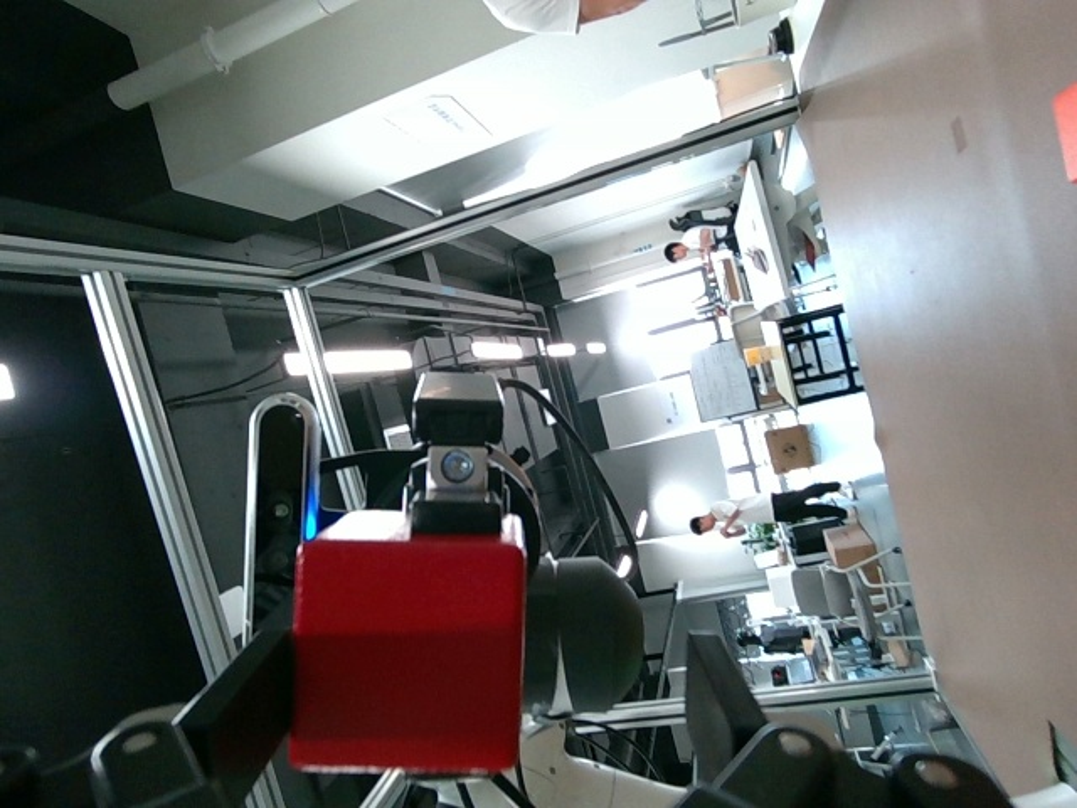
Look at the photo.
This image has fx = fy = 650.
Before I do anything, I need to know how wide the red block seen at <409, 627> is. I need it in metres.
0.050 metres

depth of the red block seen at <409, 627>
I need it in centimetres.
14.2 centimetres

